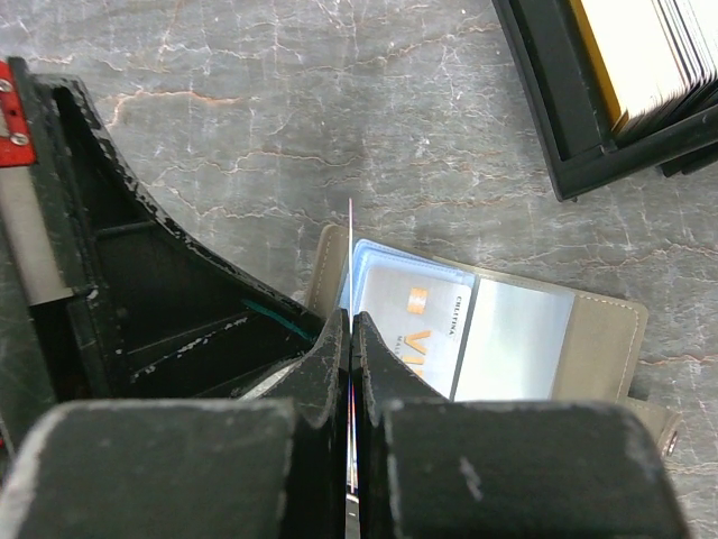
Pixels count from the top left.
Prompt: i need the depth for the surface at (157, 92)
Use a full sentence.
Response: The camera is separated from the surface at (157, 92) by 10.4 inches.

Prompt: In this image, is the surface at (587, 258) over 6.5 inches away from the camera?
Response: yes

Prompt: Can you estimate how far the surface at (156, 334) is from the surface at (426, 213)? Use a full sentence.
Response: The distance separating the surface at (426, 213) and the surface at (156, 334) is roughly 5.6 inches.

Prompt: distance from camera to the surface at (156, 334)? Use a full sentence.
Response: The distance from the camera to the surface at (156, 334) is 5.2 inches.

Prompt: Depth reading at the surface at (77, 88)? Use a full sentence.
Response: The surface at (77, 88) lies at roughly 4.0 inches from the camera.

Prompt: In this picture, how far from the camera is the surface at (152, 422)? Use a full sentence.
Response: The depth of the surface at (152, 422) is 1.3 inches.

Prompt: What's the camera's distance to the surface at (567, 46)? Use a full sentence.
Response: From the viewpoint of this photo, the surface at (567, 46) is 6.8 inches away.

